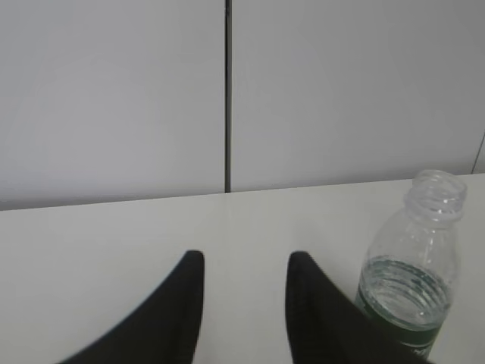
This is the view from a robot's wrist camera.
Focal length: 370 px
[request] Side of the bottle at 410,272 with respect to the end effector: left or right?
[reply] right
[request] How much further along its pointing direction must the tool tip go to reach the level of the bottle at 410,272?
[reply] 10.0 cm
